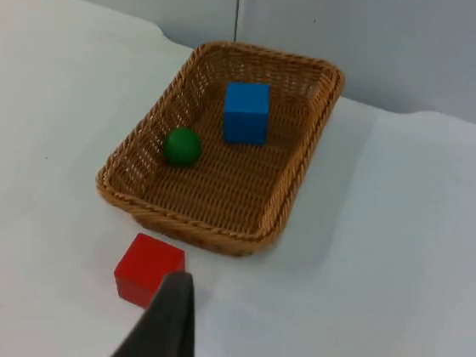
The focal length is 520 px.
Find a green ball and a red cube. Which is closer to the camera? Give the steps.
Green ball: at (182, 146), depth ≈ 56.9 cm
Red cube: at (145, 269), depth ≈ 46.3 cm
Compare the depths: 46.3 < 56.9
Closer: red cube
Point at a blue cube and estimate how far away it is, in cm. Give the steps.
Location: (246, 111)
Endpoints: (244, 143), (247, 83)
Span in the image = √((247 - 244)² + (143 - 83)²) = 60 px
Real span ≈ 7.0 cm
Distance from the camera = focal length · real span / span in the image = 520 · 7.0 / 60 = 60.7 cm
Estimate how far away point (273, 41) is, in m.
0.722
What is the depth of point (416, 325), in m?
0.487
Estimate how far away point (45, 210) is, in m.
0.562
